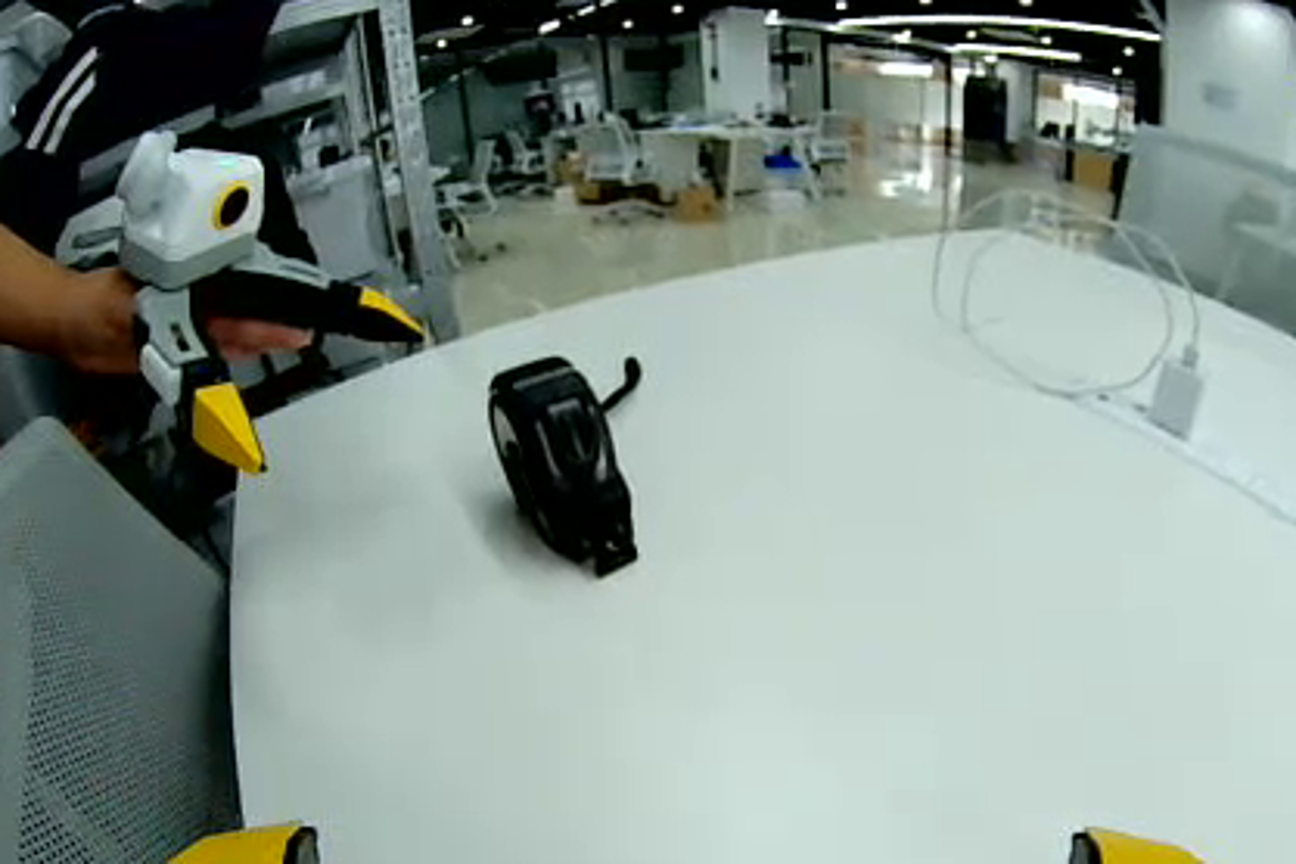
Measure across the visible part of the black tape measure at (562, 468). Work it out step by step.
Real size ≈ 9.4 cm
Edges: (560, 550), (566, 360)
Size in the image = sqrt((566 - 560)^2 + (550 - 360)^2) = 190 px
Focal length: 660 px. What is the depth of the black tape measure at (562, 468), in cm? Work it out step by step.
Depth = focal length * real size / size in the image = 660 * 9.4 / 190 = 32.7 cm
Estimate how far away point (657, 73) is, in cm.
506.1
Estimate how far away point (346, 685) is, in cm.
25.7
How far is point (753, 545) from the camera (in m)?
0.319
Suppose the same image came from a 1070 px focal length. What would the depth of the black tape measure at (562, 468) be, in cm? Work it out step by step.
Depth = focal length * real size / size in the image = 1070 * 9.4 / 190 = 52.9 cm
